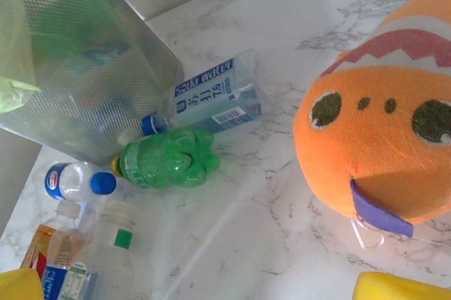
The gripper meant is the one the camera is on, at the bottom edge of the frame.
Where's the blue-labelled bottle located at [222, 97] relative to the claw, left or right? Answer: Right
How far should the end effector advance along its axis to be level with the blue-labelled bottle located at [222, 97], in centimetres? Roughly is fine. Answer: 24 cm
What left-right and up-down translation of the end effector aligns it with the plush orange fish, leaving depth alone, in centimetres? Roughly is fine. Answer: Right: 9 cm, up: 2 cm
does the gripper's pointing line pass within 2 cm of the green bottle located at [177, 157]
Write 1 for yes and 0 for no. Answer: 0
Along the direction of approach, how far does the plush orange fish lie ahead of the tips, in centimetres? Roughly is fine. Answer: 9 cm
